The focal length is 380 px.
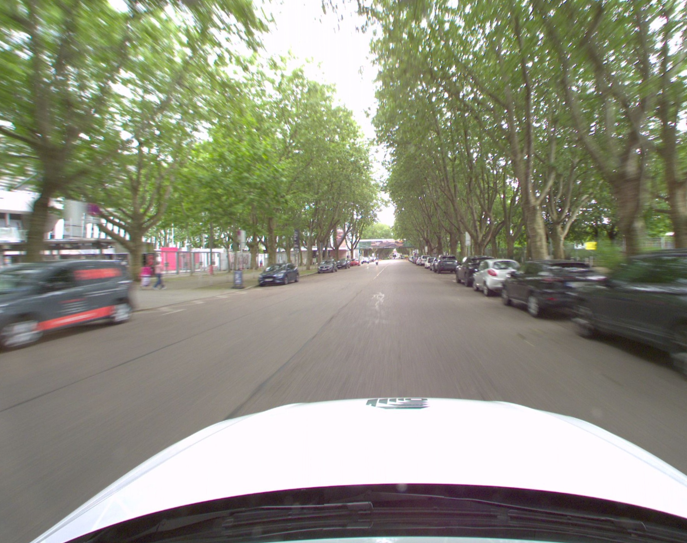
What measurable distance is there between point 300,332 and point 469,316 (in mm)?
4481

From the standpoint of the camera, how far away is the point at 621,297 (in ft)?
18.0

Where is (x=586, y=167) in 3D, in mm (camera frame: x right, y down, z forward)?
(20298, -8551, 28650)

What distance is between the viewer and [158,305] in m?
16.2

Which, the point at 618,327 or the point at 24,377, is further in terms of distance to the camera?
the point at 24,377

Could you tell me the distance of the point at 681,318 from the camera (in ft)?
13.8

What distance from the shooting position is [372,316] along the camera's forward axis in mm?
9904

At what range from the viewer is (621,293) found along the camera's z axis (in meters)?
5.50

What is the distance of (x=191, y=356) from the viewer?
673 cm

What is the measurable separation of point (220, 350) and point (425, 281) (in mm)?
18613

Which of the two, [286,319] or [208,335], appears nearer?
[208,335]

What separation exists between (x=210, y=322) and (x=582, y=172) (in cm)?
3198

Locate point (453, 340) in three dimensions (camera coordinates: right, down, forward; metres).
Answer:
(2.10, 1.27, 6.90)

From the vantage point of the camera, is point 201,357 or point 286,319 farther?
point 286,319

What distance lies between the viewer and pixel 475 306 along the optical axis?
11.8 m

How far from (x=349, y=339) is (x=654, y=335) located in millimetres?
4944

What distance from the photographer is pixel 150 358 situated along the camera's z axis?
686cm

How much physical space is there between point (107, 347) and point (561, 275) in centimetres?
988

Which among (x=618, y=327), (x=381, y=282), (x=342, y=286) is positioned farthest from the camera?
(x=381, y=282)

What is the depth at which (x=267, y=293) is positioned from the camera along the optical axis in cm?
1881

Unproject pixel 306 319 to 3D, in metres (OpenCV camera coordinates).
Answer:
(-0.88, 1.20, 9.85)

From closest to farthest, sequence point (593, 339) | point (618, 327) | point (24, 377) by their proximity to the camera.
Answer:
point (618, 327), point (24, 377), point (593, 339)

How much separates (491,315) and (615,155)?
641cm
